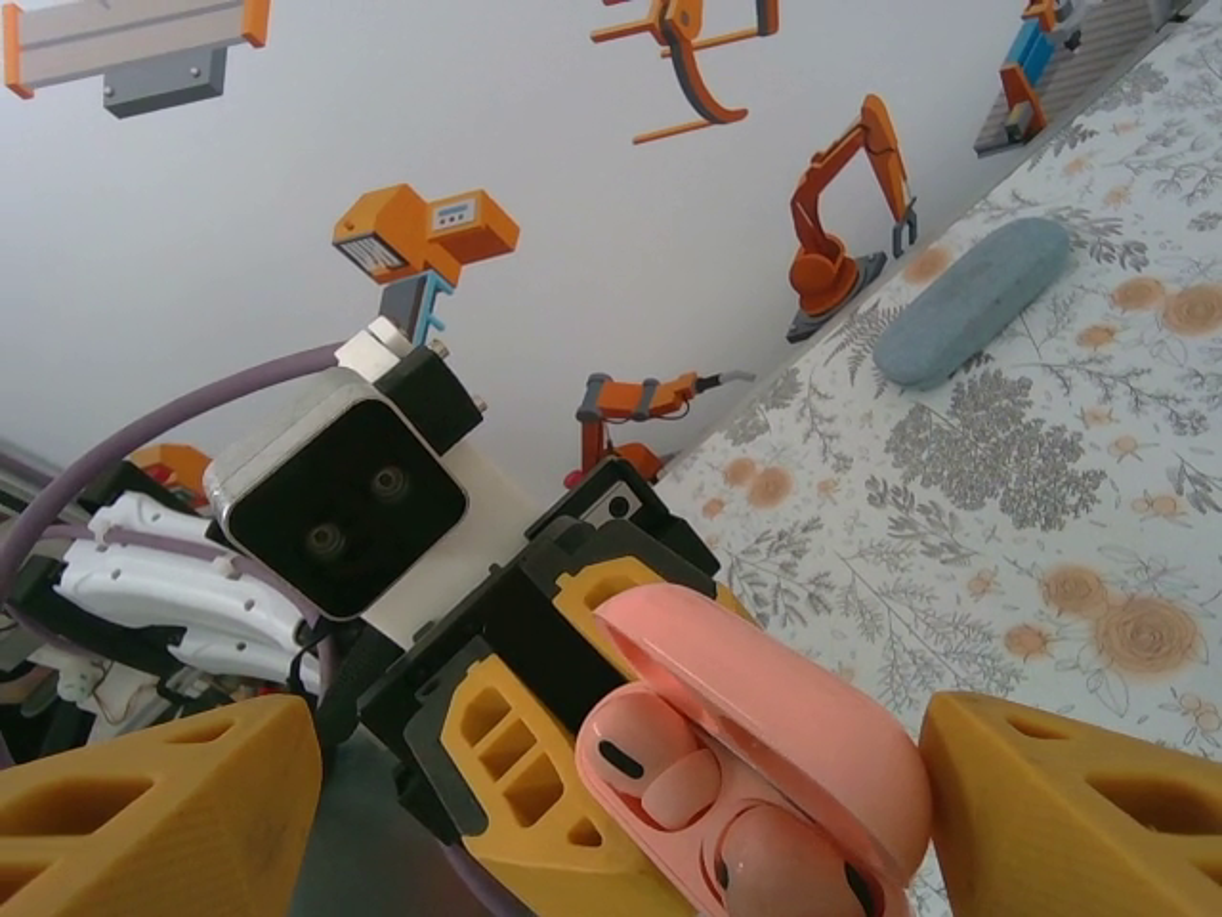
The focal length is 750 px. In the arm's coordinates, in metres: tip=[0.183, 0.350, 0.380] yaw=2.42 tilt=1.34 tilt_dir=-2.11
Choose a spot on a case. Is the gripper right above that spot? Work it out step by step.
Case: at (764, 734)
Going straight down, the gripper lands at: (725, 797)
Gap right in the picture ~ 0.016 m
Gap up in the picture ~ -0.001 m
Picture right, in the arm's axes = (cos(yaw), sin(yaw)) = (cos(2.42), sin(2.42)) = (-0.751, 0.661)
Picture up, in the arm's axes = (-sin(yaw), cos(yaw)) = (-0.661, -0.751)
Move = gap right * picture right + gap up * picture up = 0.016 * (-0.751, 0.661) + (-0.001) * (-0.661, -0.751) = (-0.011, 0.011) m
Target = tip + move = (0.183, 0.350) + (-0.011, 0.011) = (0.172, 0.361) m
Length of the move = sqrt((-0.011)**2 + 0.011**2) = 0.016 m
Lined up (within 0.02 m)? 0.016 < 0.02, so yes
